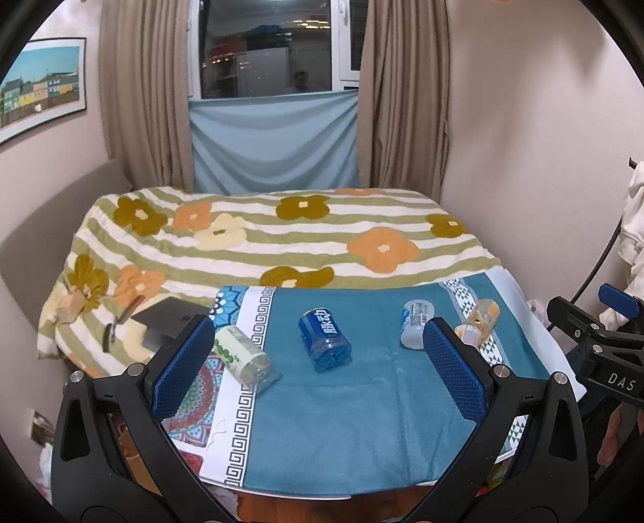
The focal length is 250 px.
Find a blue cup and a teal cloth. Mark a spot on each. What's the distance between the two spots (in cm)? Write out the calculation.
Blue cup: at (324, 340), depth ≈ 36.0 cm
Teal cloth: at (362, 423), depth ≈ 29.4 cm
Gap across the image ≈ 12.9 cm
Depth gap = 36.0 - 29.4 = 6.6 cm
Straight-line distance = √(gap across the image² + depth gap²) = √(12.9² + 6.6²) = 14.5 cm
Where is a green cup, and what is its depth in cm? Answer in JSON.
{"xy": [244, 358], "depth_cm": 32.8}
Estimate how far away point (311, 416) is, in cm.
30.7
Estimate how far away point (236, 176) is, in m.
1.592
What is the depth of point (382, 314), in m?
0.474
